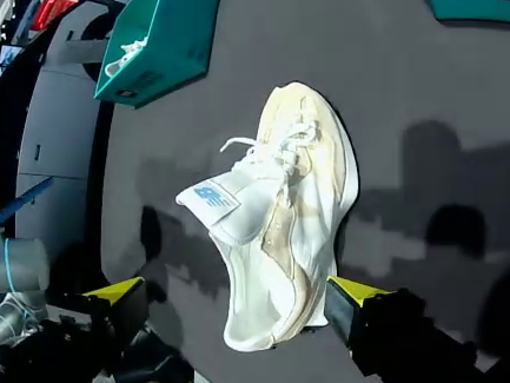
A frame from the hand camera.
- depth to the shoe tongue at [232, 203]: 7 inches
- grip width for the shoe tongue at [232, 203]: 2 inches
